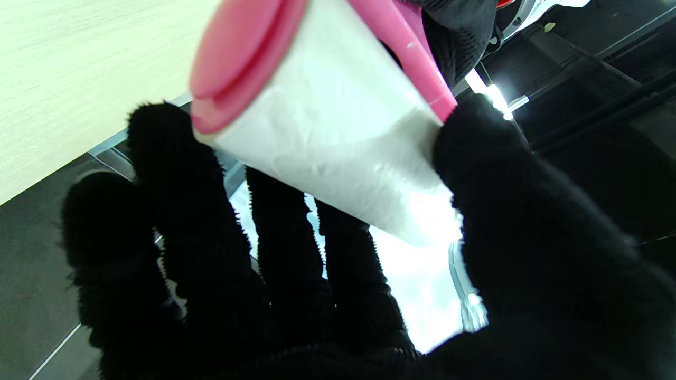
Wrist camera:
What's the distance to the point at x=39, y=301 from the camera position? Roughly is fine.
about 344 millimeters

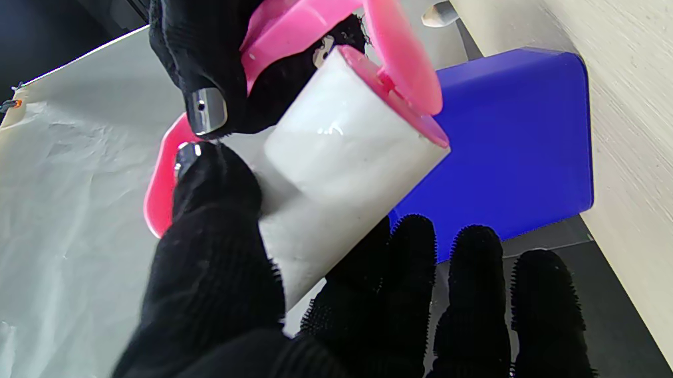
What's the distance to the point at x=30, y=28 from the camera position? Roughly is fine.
about 2980 millimeters

